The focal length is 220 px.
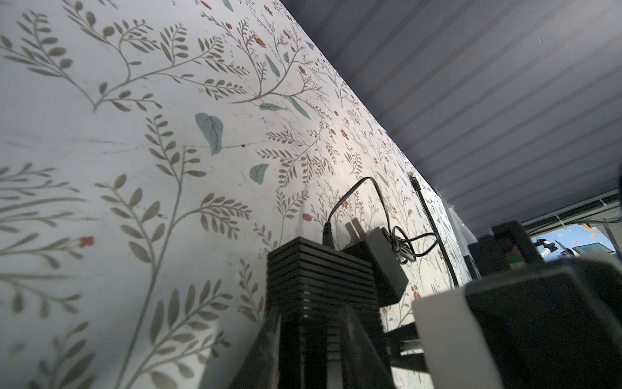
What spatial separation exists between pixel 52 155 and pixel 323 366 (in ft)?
0.423

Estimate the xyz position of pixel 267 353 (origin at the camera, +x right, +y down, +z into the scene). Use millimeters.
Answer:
(-14, 47, 69)

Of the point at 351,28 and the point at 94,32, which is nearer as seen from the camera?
the point at 94,32

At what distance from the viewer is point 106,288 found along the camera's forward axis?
76mm

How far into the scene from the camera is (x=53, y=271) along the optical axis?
0.227 feet

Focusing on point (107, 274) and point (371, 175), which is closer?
point (107, 274)

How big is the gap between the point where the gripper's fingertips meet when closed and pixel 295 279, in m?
0.017

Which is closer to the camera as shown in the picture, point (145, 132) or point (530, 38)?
point (145, 132)

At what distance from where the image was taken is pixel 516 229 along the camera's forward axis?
0.121m

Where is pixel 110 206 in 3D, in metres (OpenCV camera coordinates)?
(-0.080, 0.005, 0.087)

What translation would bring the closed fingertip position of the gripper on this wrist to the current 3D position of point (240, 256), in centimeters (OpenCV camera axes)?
(-3.7, -2.0, 2.2)

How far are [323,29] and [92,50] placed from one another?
447mm

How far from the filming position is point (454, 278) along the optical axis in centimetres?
35.4

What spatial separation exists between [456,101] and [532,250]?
48.7cm

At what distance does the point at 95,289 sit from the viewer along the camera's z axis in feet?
0.242

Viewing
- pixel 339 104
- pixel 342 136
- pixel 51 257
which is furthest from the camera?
pixel 339 104

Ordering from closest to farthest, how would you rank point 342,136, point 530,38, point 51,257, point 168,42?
point 51,257
point 168,42
point 342,136
point 530,38

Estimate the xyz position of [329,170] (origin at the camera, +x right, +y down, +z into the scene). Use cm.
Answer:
(1.9, -2.4, 23.2)

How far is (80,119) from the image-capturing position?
9.4 centimetres

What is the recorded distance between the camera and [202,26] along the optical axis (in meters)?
0.189

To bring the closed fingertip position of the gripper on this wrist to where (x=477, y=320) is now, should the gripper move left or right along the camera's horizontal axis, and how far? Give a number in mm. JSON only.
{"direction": "right", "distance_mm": 45}

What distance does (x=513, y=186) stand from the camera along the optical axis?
0.595 meters

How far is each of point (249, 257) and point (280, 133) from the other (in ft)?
0.382

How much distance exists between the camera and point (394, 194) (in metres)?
0.343

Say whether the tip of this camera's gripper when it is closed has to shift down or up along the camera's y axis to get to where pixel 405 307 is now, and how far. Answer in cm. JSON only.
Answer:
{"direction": "down", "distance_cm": 5.1}

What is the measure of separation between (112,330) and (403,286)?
17.1 cm

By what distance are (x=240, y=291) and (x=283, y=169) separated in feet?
0.311
